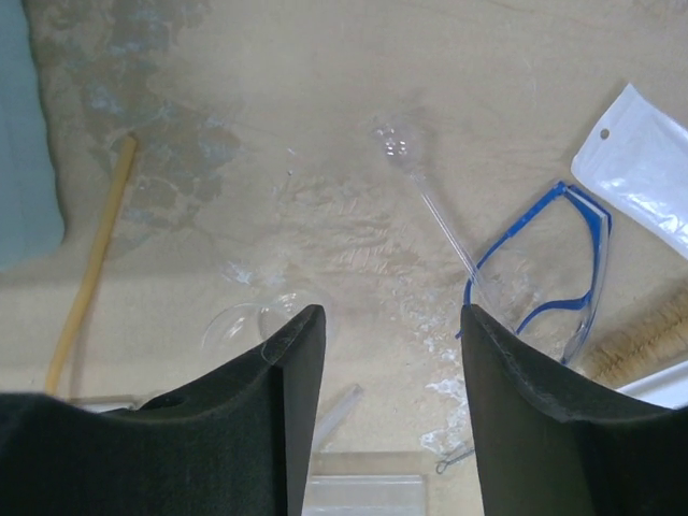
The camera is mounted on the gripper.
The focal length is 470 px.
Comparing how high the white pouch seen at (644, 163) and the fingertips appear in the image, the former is higher.
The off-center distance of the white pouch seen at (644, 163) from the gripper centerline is 14.5 centimetres to the right.
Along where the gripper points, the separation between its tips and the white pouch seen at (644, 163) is 13.3 centimetres.
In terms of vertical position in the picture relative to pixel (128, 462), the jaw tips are further up.
